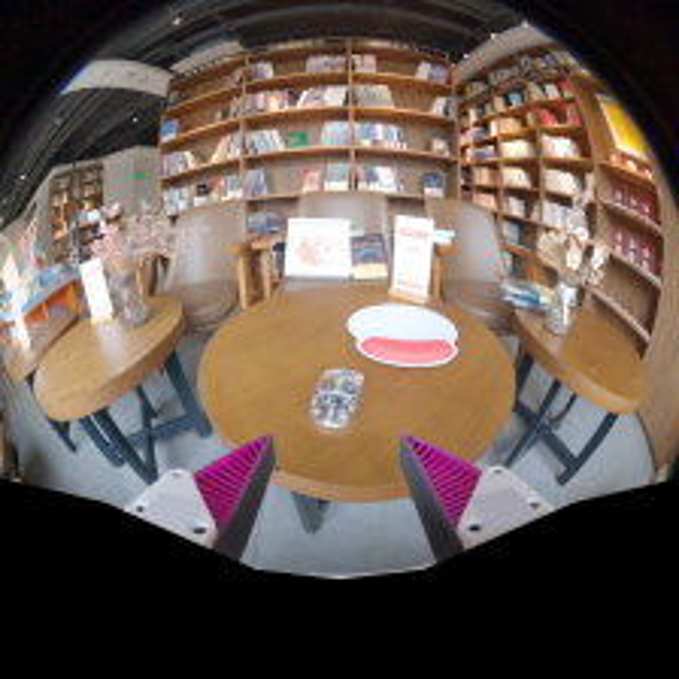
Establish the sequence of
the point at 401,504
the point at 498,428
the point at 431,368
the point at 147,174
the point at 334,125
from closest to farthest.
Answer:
the point at 498,428 < the point at 431,368 < the point at 401,504 < the point at 334,125 < the point at 147,174

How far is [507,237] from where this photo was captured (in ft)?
8.677

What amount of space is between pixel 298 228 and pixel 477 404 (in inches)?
43.13

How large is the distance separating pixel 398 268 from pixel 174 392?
117.2 cm

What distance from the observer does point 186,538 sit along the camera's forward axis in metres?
0.054

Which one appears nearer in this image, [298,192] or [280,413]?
[280,413]

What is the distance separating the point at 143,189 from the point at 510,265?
6.759 meters

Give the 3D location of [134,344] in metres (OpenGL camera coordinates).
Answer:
(-0.481, -0.013, -0.484)

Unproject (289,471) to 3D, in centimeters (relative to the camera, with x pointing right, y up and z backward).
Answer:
(-5.7, -15.0, -26.9)

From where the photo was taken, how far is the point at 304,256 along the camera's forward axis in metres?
1.168

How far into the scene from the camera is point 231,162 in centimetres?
174.3

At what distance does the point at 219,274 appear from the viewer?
123.7cm

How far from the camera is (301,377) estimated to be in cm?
41.8

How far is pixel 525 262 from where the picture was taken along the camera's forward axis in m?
2.460

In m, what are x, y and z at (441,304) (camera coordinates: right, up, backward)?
(0.268, 0.090, -0.666)

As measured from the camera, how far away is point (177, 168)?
65.34 inches

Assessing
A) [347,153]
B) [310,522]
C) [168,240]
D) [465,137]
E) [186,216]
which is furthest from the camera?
[465,137]

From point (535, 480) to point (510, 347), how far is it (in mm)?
992

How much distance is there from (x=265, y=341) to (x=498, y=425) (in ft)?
1.440

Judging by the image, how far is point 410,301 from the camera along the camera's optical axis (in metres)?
0.681

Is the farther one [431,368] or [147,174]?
[147,174]

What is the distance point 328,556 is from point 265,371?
0.582 meters

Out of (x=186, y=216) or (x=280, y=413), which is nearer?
(x=280, y=413)
